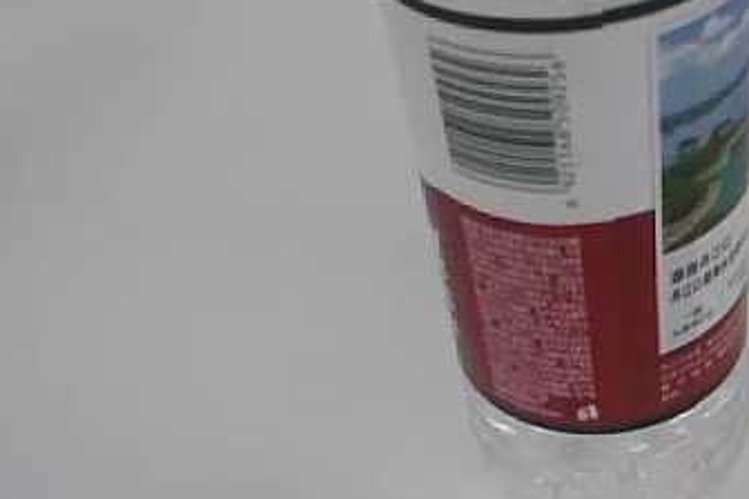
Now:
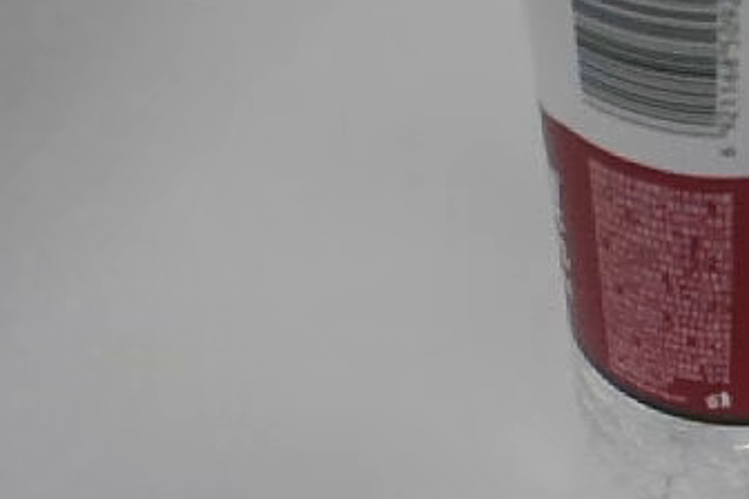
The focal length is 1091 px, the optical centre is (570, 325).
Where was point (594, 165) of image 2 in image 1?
[466, 221]
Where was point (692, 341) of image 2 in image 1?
[560, 363]
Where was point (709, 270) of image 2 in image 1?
[567, 301]
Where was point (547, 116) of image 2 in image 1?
[425, 184]
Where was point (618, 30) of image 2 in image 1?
[475, 113]
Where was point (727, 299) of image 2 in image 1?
[585, 325]
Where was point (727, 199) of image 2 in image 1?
[575, 242]
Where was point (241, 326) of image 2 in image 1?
[162, 389]
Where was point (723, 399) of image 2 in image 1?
[591, 411]
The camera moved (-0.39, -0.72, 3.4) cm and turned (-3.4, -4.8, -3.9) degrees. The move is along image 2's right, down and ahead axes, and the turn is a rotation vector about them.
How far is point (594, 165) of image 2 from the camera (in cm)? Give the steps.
Match in image 1: (466, 221)
Lens distortion: small
With the camera's turn undone = (466, 221) rotated by (3.4, 4.8, 3.9) degrees = (567, 152)
Parallax in x = 567 − 594 = -27 px
Pixels from centre = 567 − 570 = -3 px
Depth = (focal length × move right − pixels from centre × move ahead) / parallax = (1091 × (-0.39) − (-3) × 3.4) / (-27) = (-425.49 − (-10.2)) / (-27) = -415.29 / (-27) = 15.4 cm
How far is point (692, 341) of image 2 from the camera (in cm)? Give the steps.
Match in image 1: (560, 363)
Lens distortion: small
With the camera's turn undone = (560, 363) rotated by (3.4, 4.8, 3.9) degrees = (651, 301)
Parallax in x = 651 − 692 = -41 px
Pixels from centre = 651 − 570 = 81 px
Depth = (focal length × move right − pixels from centre × move ahead) / parallax = (1091 × (-0.39) − 81 × 3.4) / (-41) = (-425.49 − 275.4) / (-41) = -700.89 / (-41) = 17.1 cm
